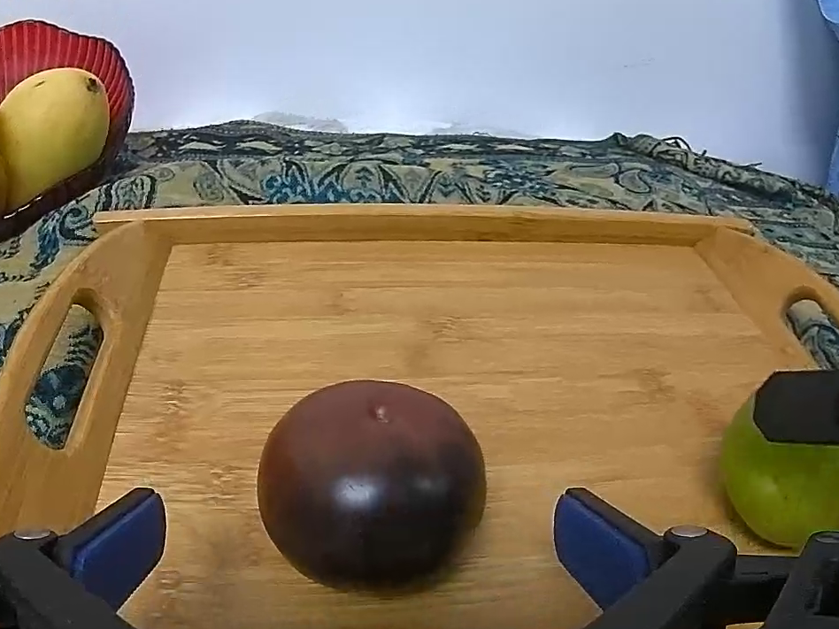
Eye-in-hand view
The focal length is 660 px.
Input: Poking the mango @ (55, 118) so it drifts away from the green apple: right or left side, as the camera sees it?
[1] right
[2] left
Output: [1]
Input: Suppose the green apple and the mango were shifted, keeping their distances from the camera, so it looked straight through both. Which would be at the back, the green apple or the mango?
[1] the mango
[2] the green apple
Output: [1]
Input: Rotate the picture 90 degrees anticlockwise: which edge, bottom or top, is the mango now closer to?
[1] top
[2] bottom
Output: [2]
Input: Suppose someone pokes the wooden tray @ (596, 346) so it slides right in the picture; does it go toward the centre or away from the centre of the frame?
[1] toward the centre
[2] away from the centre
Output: [2]
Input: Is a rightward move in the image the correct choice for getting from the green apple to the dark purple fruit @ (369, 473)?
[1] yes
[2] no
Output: [2]
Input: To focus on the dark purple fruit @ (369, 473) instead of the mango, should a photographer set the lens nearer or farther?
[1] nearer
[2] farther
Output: [1]
